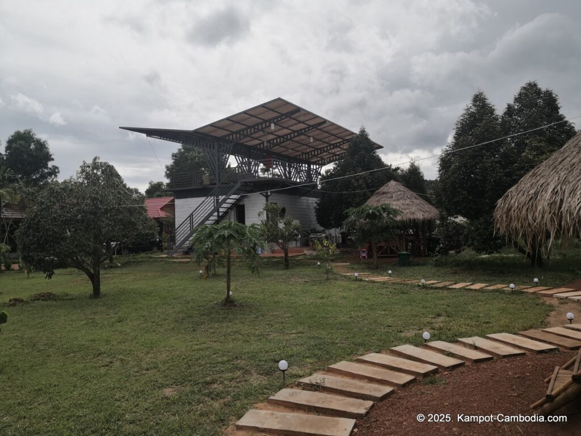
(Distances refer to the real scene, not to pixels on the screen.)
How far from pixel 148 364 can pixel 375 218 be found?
9.82 metres

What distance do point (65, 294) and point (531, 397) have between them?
10412 millimetres

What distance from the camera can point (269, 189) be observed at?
19938 millimetres

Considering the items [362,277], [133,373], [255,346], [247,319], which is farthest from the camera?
[362,277]

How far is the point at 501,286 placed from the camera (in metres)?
8.23

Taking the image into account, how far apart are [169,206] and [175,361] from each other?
2587 cm

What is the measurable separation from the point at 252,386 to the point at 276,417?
2.41 ft

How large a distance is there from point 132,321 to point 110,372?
2.52 m

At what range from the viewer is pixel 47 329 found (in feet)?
20.1

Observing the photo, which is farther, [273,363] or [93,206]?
[93,206]

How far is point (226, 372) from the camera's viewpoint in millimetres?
3908

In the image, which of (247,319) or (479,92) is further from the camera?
(479,92)

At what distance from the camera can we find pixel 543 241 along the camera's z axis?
4121 millimetres

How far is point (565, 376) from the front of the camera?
276 cm

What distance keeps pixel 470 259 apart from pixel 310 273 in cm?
603

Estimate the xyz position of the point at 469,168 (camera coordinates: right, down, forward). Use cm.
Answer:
(531, -147, 1085)

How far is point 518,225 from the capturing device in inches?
168

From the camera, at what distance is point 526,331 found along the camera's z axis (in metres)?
4.65

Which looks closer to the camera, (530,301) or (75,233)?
(530,301)

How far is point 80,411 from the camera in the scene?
10.4 feet

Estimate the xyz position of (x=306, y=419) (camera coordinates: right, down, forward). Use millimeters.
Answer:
(119, 1528, 2779)

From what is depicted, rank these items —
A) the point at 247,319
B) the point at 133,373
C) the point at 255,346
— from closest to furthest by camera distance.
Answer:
the point at 133,373, the point at 255,346, the point at 247,319

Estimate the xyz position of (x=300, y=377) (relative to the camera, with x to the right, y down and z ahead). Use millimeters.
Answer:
(100, 1601, 3680)
